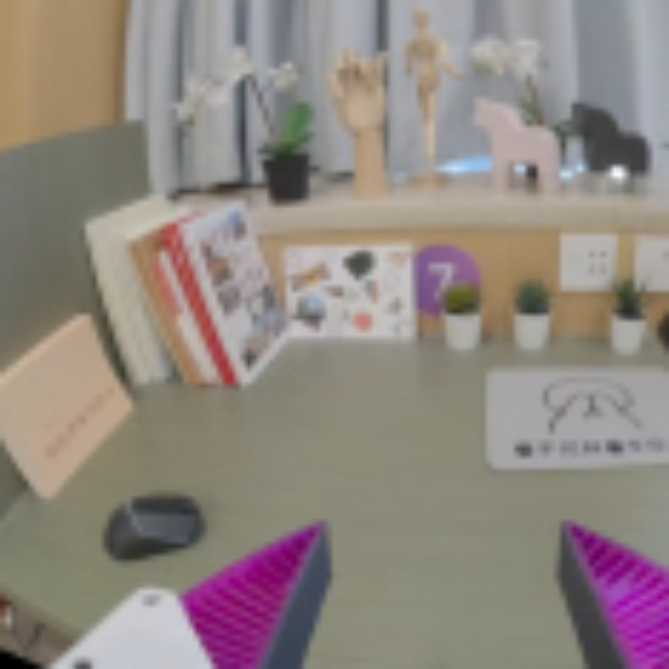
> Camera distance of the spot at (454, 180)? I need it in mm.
The spot at (454, 180) sits 852 mm from the camera.
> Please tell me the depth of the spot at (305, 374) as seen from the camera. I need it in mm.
The spot at (305, 374) has a depth from the camera of 711 mm.
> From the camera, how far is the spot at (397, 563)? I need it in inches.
Along the camera's viewing axis, the spot at (397, 563) is 15.4 in out.
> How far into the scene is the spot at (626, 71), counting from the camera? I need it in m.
The camera sees the spot at (626, 71) at a depth of 0.796 m.
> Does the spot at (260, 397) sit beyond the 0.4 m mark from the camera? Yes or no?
Yes.
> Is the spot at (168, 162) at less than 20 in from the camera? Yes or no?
No.
